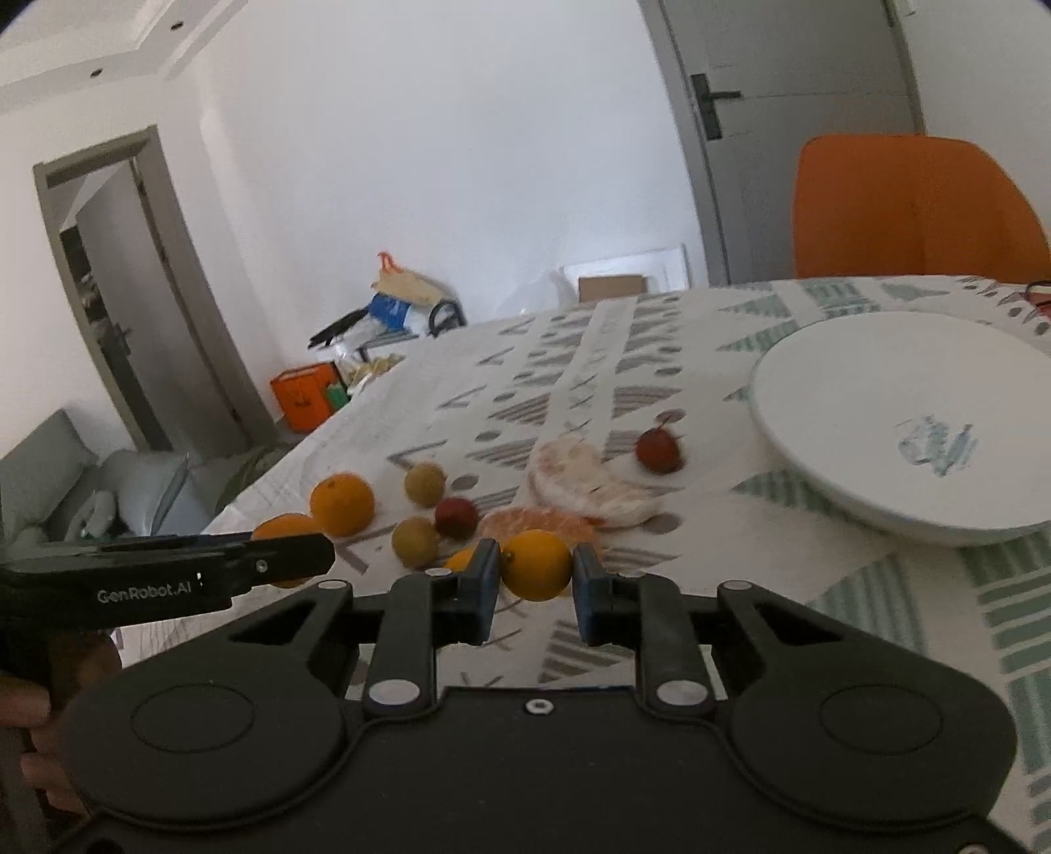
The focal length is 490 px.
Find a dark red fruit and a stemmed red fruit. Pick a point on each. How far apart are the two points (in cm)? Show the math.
Dark red fruit: at (454, 517), depth ~ 25.4 cm
Stemmed red fruit: at (657, 449), depth ~ 25.7 cm
Offset in the image plane ~ 11.3 cm
Depth offset = 25.7 - 25.4 = 0.3 cm
Total distance = sqrt(offset in the image plane**2 + depth offset**2) = sqrt(11.3**2 + 0.3**2) = 11.3 cm
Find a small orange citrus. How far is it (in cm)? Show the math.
Location: (535, 564)
Edges: (536, 529), (536, 602)
Size in the image = 602 - 529 = 73 px
True size ~ 1.9 cm
Distance = focal length * true size / size in the image = 490 * 1.9 / 73 = 12.8 cm
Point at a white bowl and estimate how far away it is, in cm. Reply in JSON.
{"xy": [853, 375], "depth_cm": 25.2}
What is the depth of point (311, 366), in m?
2.38
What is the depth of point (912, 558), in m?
0.16
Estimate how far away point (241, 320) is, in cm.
231.0
